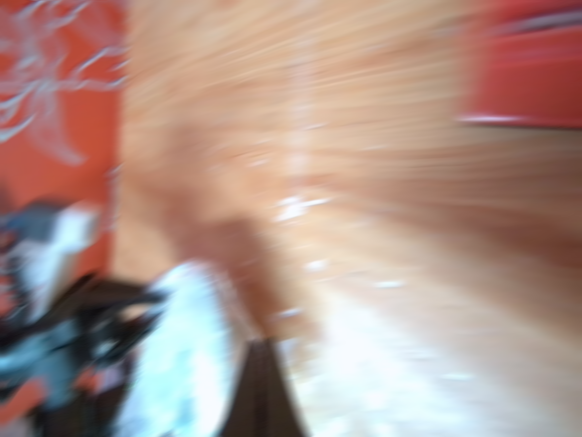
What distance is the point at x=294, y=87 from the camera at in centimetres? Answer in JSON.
{"estimate_cm": 20.5}

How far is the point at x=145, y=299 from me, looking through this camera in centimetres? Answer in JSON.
{"estimate_cm": 21.9}

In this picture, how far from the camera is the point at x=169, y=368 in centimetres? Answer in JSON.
{"estimate_cm": 18.6}

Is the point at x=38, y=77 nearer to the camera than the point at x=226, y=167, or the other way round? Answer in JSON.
{"estimate": "point at x=226, y=167"}

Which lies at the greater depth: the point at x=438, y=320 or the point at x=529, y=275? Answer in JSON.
{"estimate": "point at x=438, y=320"}

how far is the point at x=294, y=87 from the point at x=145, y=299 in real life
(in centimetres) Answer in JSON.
{"estimate_cm": 22.5}

